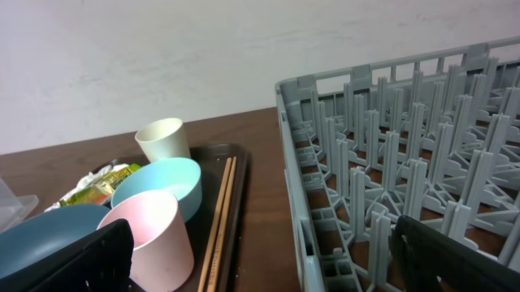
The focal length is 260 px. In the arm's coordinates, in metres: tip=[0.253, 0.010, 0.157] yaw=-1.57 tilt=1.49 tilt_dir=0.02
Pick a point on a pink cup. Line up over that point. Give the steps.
Pink cup: at (155, 238)
Where the gripper would land: below the picture
Error right in the picture ≈ -0.102 m
Error up in the picture ≈ 0.083 m
Picture right, in the arm's axes = (cos(yaw), sin(yaw)) = (cos(-1.57), sin(-1.57)) = (0.001, -1.000)
Picture up, in the arm's axes = (-sin(yaw), cos(yaw)) = (1.000, 0.001)
Move = error right * picture right + error up * picture up = -0.102 * (0.001, -1.000) + 0.083 * (1.000, 0.001) = (0.083, 0.102) m
Goal = tip + move = (0.253, 0.010) + (0.083, 0.102) = (0.336, 0.112) m
Distance to move = sqrt(0.083^2 + 0.102^2) = 0.132 m
Already lined up (within 0.02 m)? 0.132 >= 0.02, so no
